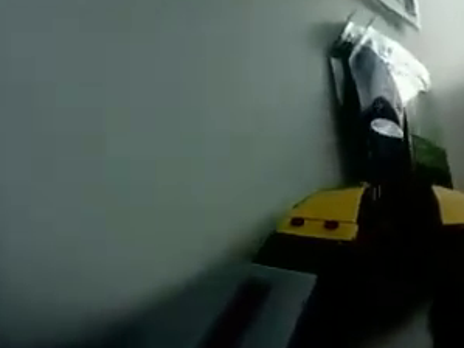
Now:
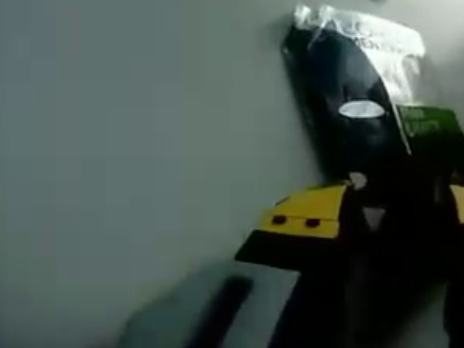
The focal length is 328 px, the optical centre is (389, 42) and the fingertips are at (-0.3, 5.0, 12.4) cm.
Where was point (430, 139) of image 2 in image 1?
[430, 169]
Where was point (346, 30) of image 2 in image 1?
[381, 52]
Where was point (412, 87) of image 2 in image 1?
[420, 120]
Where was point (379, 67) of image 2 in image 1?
[402, 94]
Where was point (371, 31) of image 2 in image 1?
[398, 60]
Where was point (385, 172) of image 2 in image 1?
[397, 193]
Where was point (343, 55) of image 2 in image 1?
[377, 74]
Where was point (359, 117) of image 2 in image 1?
[384, 134]
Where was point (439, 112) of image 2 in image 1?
[436, 149]
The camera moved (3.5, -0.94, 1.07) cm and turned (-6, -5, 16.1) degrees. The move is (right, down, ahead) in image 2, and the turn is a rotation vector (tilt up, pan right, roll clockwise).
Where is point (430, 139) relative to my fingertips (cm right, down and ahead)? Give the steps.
Same point in image 1: (430, 169)
Lens distortion: small
Corrected for the turn = (430, 169) rotated by (6, 5, -16.1) degrees = (486, 113)
Disparity in x = 486 - 430 = 56 px
Pixels from centre = 486 - 389 = 97 px
Depth = (focal length × move right - pixels from centre × move ahead) / disparity = (328 × 3.5 - 97 × 1.07) / 56 = (1148 - 103.79) / 56 = 1044.21 / 56 = 18.6 cm
Right of the camera ≈ 2.5 cm
Down from the camera ≈ 5.6 cm
From the fingertips = (right, down, depth) - fingertips = (2.5, 5.6, 18.6) - (-0.3, 5.0, 12.4) = (2.8, 0.6, 6.2) cm
If I closed now, would that point be between the fingertips? no
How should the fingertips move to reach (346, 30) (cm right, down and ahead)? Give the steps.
Same point in image 1: (381, 52)
Lens distortion: small
Corrected for the turn = (381, 52) rotated by (6, 5, -16.1) degrees = (408, 16)
Disparity in x = 408 - 346 = 62 px
Pixels from centre = 408 - 389 = 19 px
Depth = (focal length × move right - pixels from centre × move ahead) / disparity = (328 × 3.5 - 19 × 1.07) / 62 = (1148 - 20.33) / 62 = 1127.67 / 62 = 18.2 cm
Right of the camera = (x - centre x) × depth / focal length = (346 - 389) × 18.2 / 328 = -2.4 cm
Down from the camera = (y - centre y) × depth / focal length = (30 - 42) × 18.2 / 328 = -0.7 cm
From the fingertips = (right, down, depth) - fingertips = (-2.4, -0.7, 18.2) - (-0.3, 5.0, 12.4) = (-2.1, -5.7, 5.8) cm
If I closed now, would that point be between the fingertips? no
